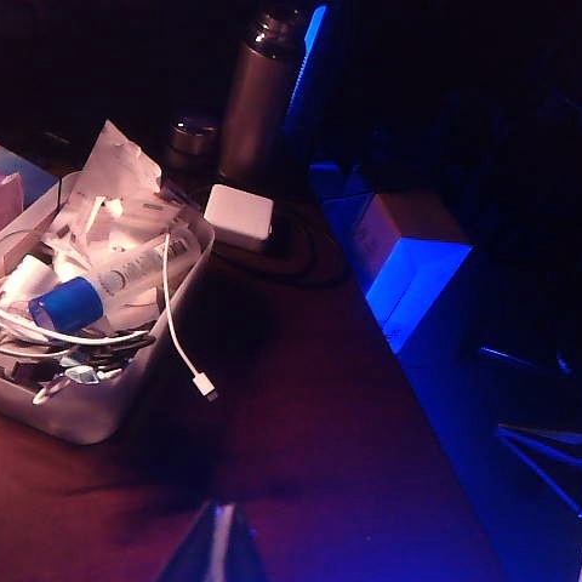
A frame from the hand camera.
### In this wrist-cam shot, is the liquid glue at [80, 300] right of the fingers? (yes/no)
no

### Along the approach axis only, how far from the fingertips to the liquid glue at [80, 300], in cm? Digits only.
29.2

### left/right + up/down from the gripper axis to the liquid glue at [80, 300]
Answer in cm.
left: 14.0, then down: 12.5

